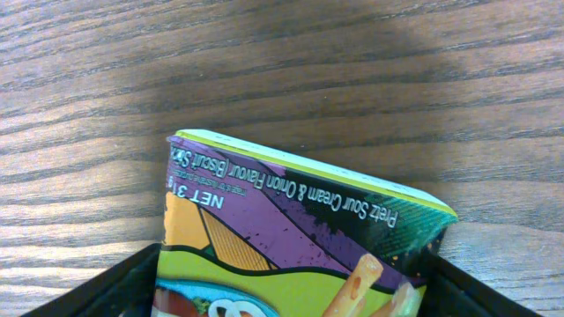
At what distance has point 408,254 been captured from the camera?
0.074m

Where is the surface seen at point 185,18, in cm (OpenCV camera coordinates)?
(-3.6, -5.1, 10.3)

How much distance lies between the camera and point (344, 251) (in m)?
0.073

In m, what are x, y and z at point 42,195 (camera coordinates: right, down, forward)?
(-0.105, 0.016, 0.123)

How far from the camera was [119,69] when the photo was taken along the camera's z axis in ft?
0.361

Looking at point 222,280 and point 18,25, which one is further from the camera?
point 18,25

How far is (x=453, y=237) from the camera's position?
0.095 metres

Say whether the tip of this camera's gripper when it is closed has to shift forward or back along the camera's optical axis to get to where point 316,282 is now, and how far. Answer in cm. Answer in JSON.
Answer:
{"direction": "back", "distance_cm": 2.2}

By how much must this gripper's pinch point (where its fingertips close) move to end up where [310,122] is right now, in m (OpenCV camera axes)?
(0.010, -0.046, 0.004)

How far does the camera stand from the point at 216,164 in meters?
0.073

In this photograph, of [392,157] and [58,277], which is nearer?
[392,157]

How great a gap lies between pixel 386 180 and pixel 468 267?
0.132 feet

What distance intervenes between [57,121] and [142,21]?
2.18 inches

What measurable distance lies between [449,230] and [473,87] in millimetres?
47

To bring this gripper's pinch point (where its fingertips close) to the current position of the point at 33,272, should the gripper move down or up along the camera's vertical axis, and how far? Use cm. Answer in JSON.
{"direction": "down", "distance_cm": 1.8}

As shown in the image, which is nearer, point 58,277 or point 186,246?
point 186,246

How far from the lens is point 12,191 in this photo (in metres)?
0.125

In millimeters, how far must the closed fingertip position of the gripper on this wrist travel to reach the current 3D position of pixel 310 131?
45

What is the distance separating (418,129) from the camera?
94 millimetres

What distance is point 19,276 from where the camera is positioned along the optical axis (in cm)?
13.0

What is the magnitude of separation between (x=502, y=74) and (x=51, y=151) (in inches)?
6.71

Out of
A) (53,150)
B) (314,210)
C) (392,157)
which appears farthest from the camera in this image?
(53,150)

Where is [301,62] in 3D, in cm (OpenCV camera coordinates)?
(0.6, -3.3, 9.8)

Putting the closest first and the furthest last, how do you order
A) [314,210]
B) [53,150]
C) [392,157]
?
[314,210]
[392,157]
[53,150]

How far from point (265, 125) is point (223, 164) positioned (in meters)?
0.034

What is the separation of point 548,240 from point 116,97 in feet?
0.525

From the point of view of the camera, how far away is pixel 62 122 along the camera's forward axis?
4.61 inches
